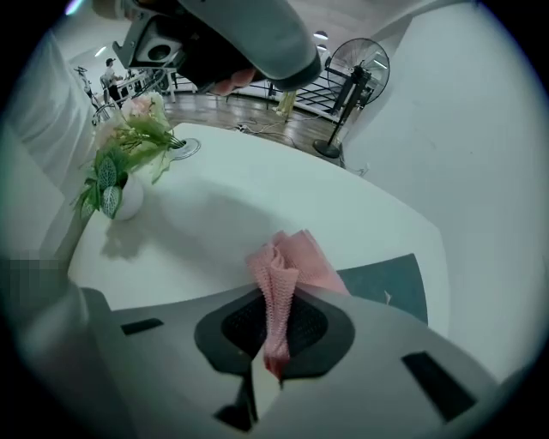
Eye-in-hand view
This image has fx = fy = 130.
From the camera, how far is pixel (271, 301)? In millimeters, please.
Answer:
85 mm
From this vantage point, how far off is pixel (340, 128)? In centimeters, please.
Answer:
215.2 cm
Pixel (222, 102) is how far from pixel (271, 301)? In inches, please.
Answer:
132.5 in
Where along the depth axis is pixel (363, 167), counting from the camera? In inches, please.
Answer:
41.1 in
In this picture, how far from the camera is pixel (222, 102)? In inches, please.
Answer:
81.5 in
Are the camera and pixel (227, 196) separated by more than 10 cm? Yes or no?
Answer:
Yes
